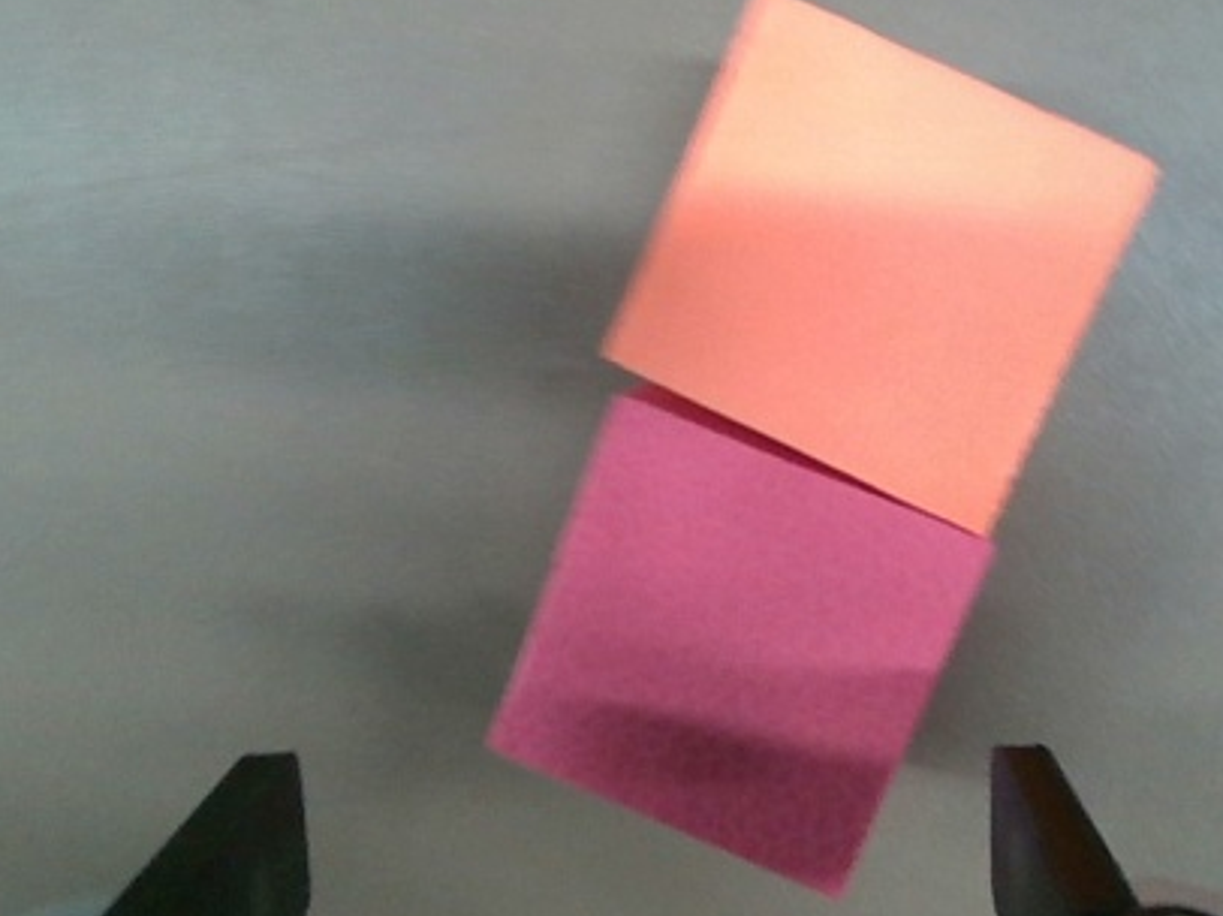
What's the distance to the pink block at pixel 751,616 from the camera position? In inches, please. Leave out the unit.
6.8
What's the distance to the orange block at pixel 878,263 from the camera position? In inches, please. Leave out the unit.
6.5
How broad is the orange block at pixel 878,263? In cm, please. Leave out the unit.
6.1
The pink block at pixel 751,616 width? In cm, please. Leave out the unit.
5.8
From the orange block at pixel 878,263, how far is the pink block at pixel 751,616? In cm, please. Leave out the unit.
5.5
